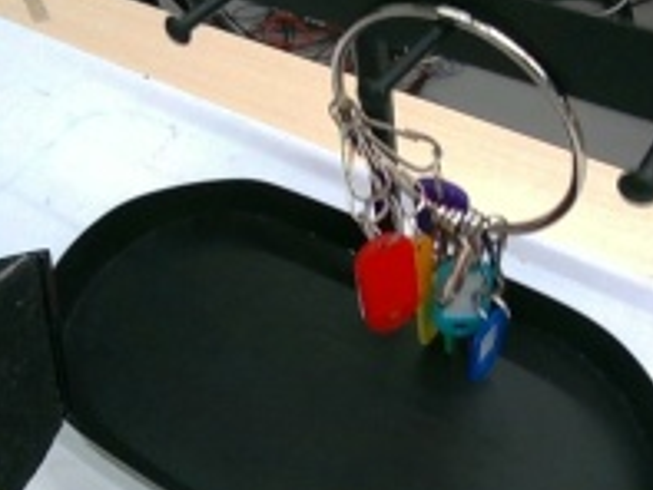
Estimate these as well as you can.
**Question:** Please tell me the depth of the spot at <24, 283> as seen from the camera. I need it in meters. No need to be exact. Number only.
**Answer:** 0.08

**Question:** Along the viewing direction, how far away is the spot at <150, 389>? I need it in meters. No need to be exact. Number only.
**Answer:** 0.34

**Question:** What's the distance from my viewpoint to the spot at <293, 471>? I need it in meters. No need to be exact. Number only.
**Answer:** 0.31

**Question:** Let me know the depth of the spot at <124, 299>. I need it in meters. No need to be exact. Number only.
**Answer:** 0.38

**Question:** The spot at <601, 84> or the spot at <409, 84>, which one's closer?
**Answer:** spot at <601, 84>

